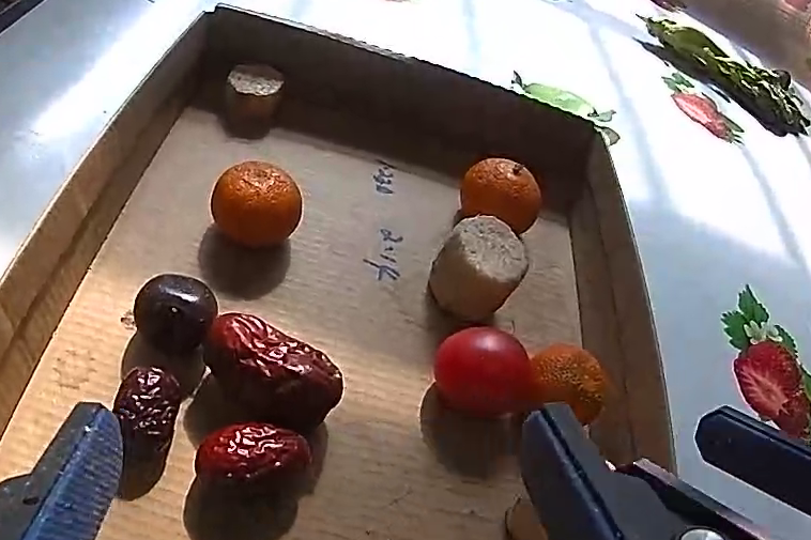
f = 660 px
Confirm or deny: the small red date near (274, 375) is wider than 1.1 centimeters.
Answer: yep
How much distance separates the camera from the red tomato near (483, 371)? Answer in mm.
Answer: 203 millimeters
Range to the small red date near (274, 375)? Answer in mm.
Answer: 183 millimeters
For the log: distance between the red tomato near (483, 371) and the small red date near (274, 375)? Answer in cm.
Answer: 6.8 centimeters
